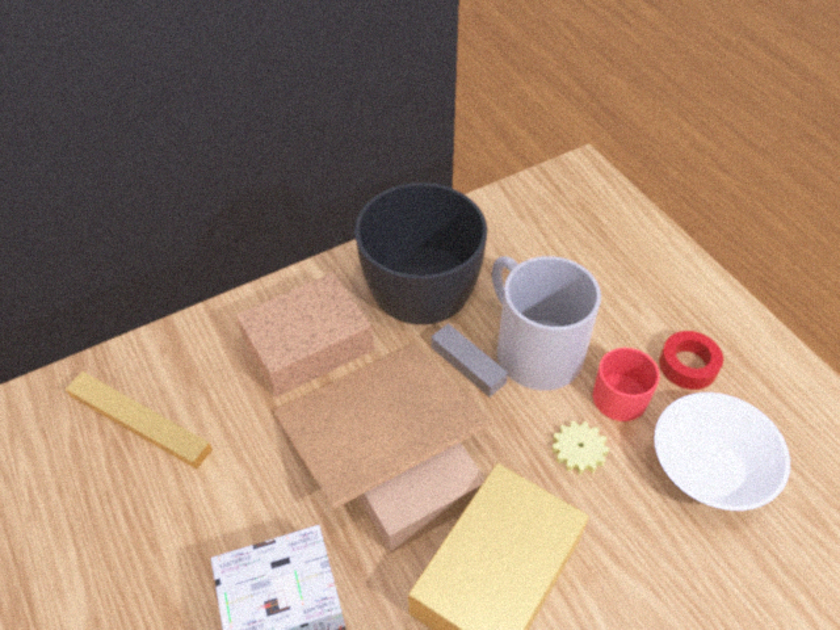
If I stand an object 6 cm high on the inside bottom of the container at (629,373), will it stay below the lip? no
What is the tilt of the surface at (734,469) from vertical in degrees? 90
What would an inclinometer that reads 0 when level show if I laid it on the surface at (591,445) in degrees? 1
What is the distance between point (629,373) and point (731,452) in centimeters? 11
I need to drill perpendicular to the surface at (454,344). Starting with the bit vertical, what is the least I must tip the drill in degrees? 1
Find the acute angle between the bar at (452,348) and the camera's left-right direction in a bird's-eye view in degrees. 47
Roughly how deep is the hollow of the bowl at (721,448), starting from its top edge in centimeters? 3
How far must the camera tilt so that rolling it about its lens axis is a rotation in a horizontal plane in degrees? 38
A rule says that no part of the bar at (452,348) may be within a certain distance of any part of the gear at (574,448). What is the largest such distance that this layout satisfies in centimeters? 7
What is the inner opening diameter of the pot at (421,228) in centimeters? 12
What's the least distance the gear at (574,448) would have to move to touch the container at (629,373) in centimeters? 2
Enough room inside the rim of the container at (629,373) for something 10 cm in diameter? no
